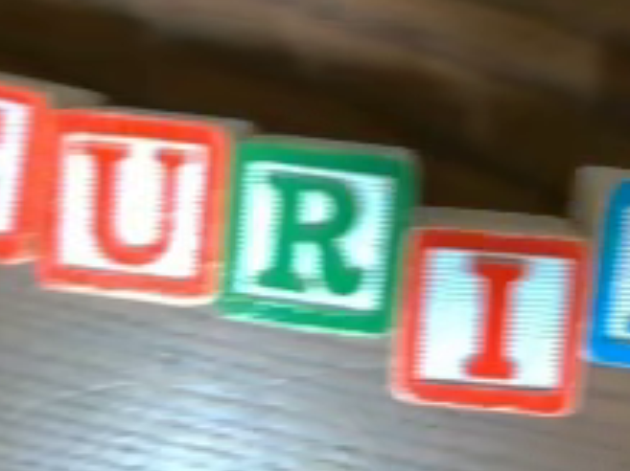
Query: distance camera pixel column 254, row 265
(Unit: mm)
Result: 154 mm
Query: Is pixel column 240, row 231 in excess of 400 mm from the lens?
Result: No
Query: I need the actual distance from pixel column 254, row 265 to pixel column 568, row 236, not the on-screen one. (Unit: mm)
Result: 51 mm
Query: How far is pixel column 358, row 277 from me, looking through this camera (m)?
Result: 0.152 m
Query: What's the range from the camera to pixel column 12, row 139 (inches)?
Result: 6.1 in
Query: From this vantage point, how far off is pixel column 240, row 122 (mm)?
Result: 179 mm
